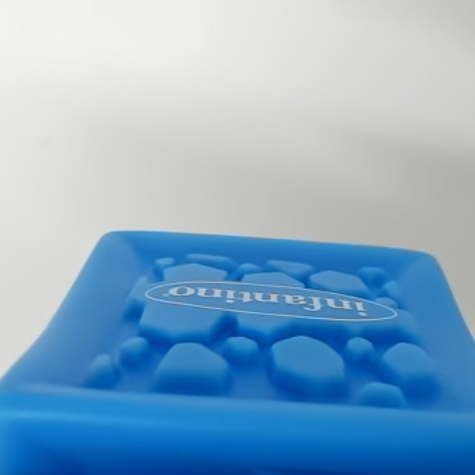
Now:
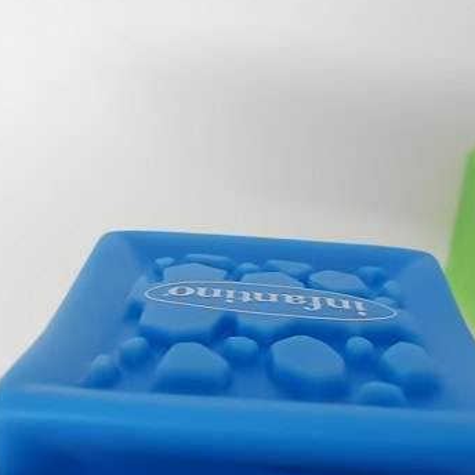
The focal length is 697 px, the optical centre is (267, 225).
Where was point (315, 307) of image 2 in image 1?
moved
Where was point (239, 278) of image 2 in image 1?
moved
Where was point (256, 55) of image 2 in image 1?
out of view
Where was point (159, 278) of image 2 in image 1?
moved
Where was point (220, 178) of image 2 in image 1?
out of view
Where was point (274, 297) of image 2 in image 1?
moved
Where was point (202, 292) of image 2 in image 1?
moved
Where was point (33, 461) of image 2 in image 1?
on the gripper
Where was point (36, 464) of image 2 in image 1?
on the gripper
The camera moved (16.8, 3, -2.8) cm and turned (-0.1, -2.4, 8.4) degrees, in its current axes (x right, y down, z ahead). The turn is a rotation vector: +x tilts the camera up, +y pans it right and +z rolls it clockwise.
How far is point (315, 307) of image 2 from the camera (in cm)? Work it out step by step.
Same point in image 1: it moved, so can't triangulate
Depth by eye ~ 9.2 cm
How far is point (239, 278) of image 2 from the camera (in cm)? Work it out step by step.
Same point in image 1: it moved, so can't triangulate
Depth by eye ~ 10.0 cm
